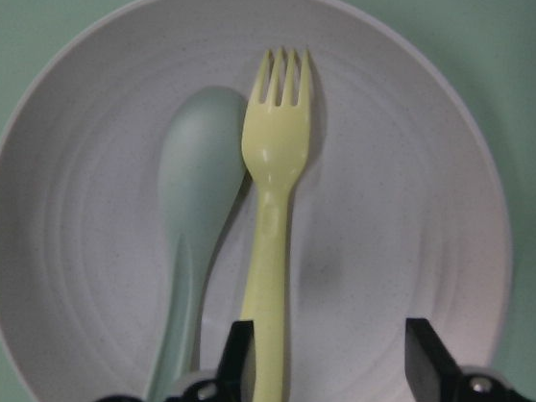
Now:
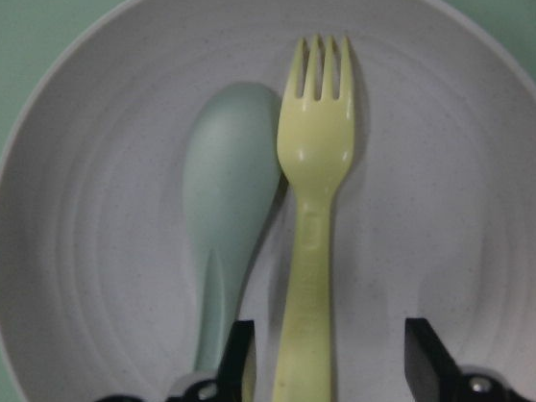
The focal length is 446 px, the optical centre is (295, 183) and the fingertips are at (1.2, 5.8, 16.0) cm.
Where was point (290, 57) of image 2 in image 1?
[257, 66]
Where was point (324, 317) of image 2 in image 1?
[279, 298]
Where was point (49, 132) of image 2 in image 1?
[41, 125]
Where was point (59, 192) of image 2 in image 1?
[48, 179]
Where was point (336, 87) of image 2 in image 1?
[295, 94]
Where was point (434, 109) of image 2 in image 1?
[382, 117]
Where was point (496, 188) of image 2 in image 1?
[433, 189]
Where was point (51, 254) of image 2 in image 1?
[40, 234]
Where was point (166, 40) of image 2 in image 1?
[148, 47]
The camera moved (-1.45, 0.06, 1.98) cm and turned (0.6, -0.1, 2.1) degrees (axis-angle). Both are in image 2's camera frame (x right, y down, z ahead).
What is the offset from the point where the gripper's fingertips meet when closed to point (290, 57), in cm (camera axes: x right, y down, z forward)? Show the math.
Match in image 1: (257, 66)
Lens distortion: small
With the camera's turn undone = (257, 66) rotated by (-0.6, 0.1, -2.1) degrees = (254, 72)
Shift in x = 254 − 290 = -36 px
Pixels from centre = 254 − 295 = -41 px
Depth = (focal length × move right − pixels from centre × move ahead) ÷ shift = (446 × (-1.45) − (-41) × 1.98) ÷ (-36) = (-646.7 − (-81.18)) ÷ (-36) = -565.52 ÷ (-36) = 15.7 cm
Right of the camera = (x − centre x) × depth ÷ focal length = (290 − 295) × 15.7 ÷ 446 = -0.2 cm
Down from the camera = (y − centre y) × depth ÷ focal length = (57 − 183) × 15.7 ÷ 446 = -4.4 cm
From the fingertips = (right, down, depth) − fingertips = (-0.2, -4.4, 15.7) − (1.2, 5.8, 16.0) = (-1.4, -10.2, -0.3) cm
Is that point where the fingertips would close? no
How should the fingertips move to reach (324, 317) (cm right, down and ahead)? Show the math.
Match in image 1: (279, 298)
Lens distortion: small
With the camera's turn undone = (279, 298) rotated by (-0.6, 0.1, -2.1) degrees = (284, 303)
Shift in x = 284 − 324 = -40 px
Pixels from centre = 284 − 295 = -11 px
Depth = (focal length × move right − pixels from centre × move ahead) ÷ shift = (446 × (-1.45) − (-11) × 1.98) ÷ (-40) = (-646.7 − (-21.78)) ÷ (-40) = -624.92 ÷ (-40) = 15.6 cm
Right of the camera = (x − centre x) × depth ÷ focal length = (324 − 295) × 15.6 ÷ 446 = 1.0 cm
Down from the camera = (y − centre y) × depth ÷ focal length = (317 − 183) × 15.6 ÷ 446 = 4.7 cm
From the fingertips = (right, down, depth) − fingertips = (1.0, 4.7, 15.6) − (1.2, 5.8, 16.0) = (-0.2, -1.1, -0.4) cm
Is that point where the fingertips would close? maybe
